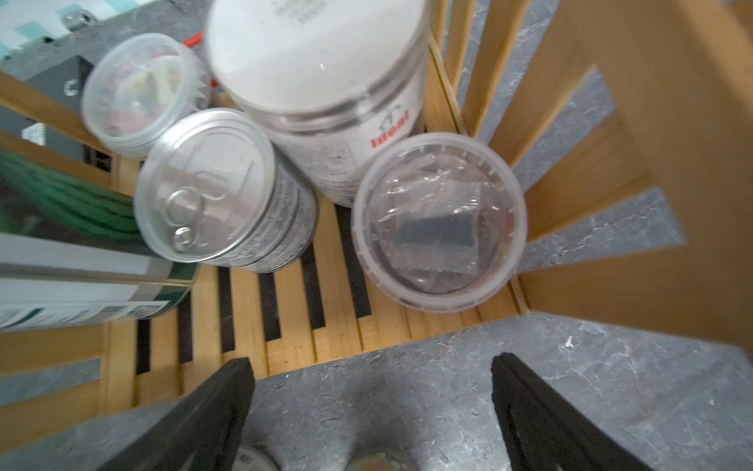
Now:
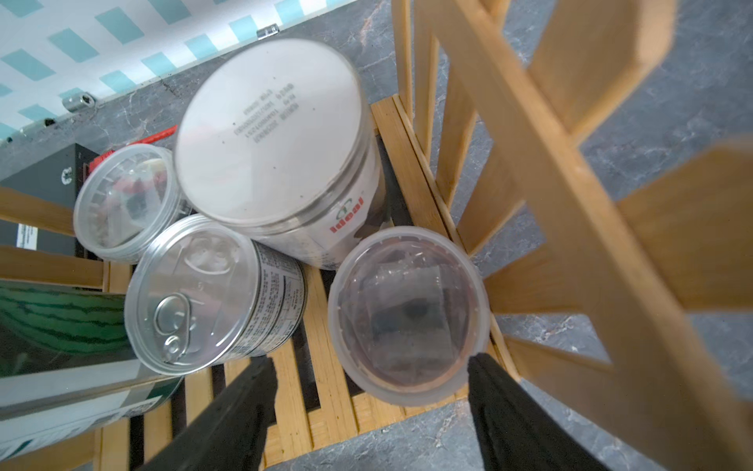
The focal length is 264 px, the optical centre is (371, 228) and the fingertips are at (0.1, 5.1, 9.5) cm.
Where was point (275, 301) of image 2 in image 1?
[289, 208]
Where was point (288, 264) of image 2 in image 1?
[303, 183]
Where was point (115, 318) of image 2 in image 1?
[125, 211]
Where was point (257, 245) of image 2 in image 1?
[276, 150]
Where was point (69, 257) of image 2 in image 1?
[78, 160]
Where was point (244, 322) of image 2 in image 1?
[257, 218]
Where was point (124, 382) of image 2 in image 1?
[133, 276]
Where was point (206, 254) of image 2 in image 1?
[221, 151]
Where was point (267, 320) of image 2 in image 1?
[280, 225]
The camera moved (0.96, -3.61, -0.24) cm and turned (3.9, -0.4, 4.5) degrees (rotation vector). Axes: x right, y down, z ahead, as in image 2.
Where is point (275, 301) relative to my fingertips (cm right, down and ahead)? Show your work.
In image 1: (289, 208)
Lens distortion: small, but non-square pixels can throw off triangulation
Depth by eye: about 15.5 cm
Right of the camera: about -5.6 cm
Down from the camera: about 4.0 cm
From the fingertips = (right, down, depth) - fingertips = (-5.6, 4.0, 15.5) - (0.1, 5.1, 9.5) = (-5.7, -1.1, 6.0) cm
Is that point where the fingertips would close? no
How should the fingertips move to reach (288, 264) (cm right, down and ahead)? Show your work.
In image 1: (303, 183)
Lens distortion: small, but non-square pixels can throw off triangulation
Depth by eye: about 17.5 cm
Right of the camera: about -5.5 cm
Down from the camera: about 2.2 cm
From the fingertips = (right, down, depth) - fingertips = (-5.5, 2.2, 17.5) - (0.1, 5.1, 9.5) = (-5.6, -2.9, 8.0) cm
Is that point where the fingertips would close? no
